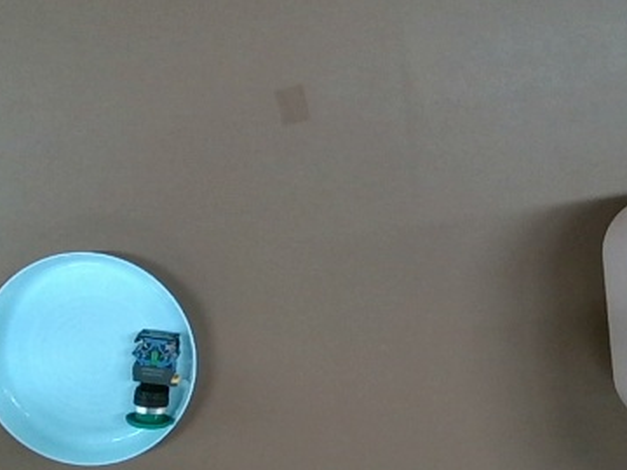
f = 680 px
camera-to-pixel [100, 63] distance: 55.4 centimetres
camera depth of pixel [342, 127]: 56.3 centimetres
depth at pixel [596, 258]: 57.7 centimetres
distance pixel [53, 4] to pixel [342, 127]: 25.7 centimetres
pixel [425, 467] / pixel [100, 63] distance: 44.4 centimetres
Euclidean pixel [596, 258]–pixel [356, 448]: 26.4 centimetres
